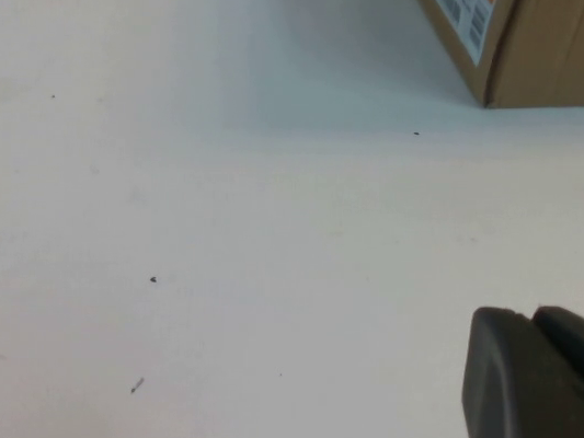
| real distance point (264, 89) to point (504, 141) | 0.14 meters. |
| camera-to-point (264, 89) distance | 0.40 meters. |
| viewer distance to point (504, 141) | 0.37 meters. |
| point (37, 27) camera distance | 0.44 meters. |
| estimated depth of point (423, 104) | 0.39 meters. |
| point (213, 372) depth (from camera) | 0.25 meters. |
